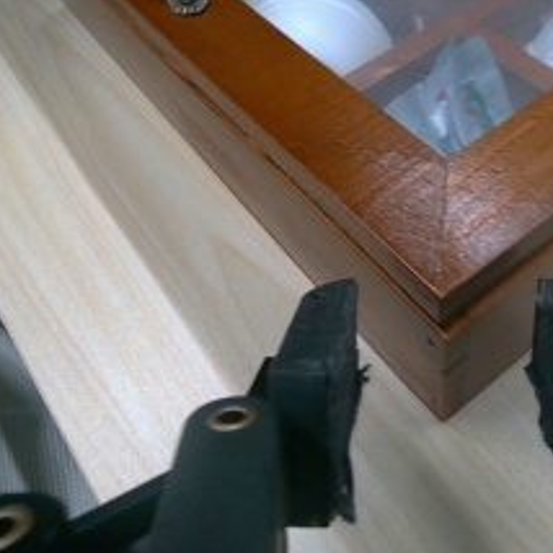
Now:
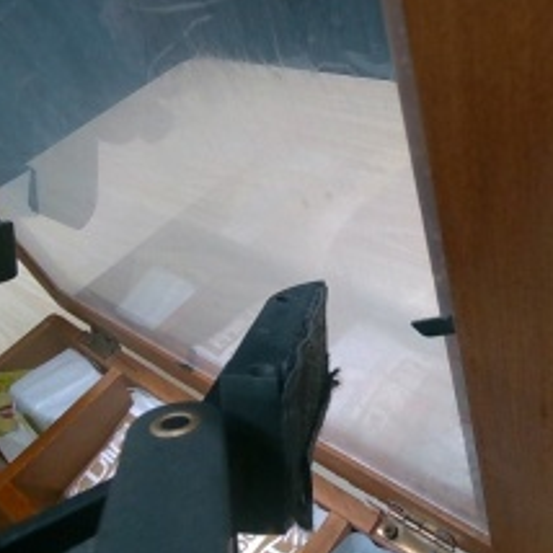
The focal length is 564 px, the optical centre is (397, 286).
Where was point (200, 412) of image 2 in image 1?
on the gripper
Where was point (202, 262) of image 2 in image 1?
out of view
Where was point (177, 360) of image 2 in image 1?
out of view
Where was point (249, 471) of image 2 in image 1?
on the gripper
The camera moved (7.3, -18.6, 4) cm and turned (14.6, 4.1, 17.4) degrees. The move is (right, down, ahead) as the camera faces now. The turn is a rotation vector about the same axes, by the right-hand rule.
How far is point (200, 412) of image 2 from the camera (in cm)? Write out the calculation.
In image 1: it moves with the camera, so can't triangulate
Estimated depth: about 6.6 cm
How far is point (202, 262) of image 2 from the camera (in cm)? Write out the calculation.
In image 1: out of view, so can't triangulate
Estimated depth: about 13.8 cm
